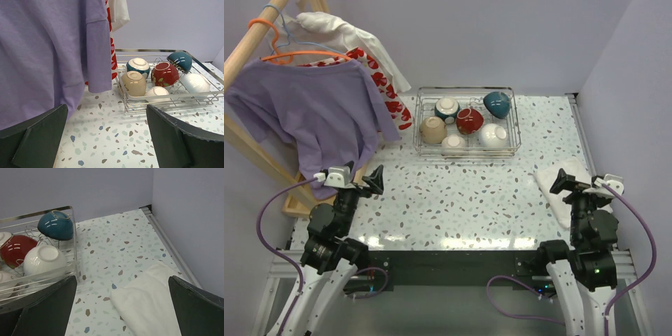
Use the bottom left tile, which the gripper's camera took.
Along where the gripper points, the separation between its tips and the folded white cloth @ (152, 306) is 85 millimeters.
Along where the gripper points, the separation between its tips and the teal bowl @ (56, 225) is 335 millimeters.
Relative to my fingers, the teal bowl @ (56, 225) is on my left.
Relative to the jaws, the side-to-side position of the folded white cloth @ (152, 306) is 75 millimeters to the right.
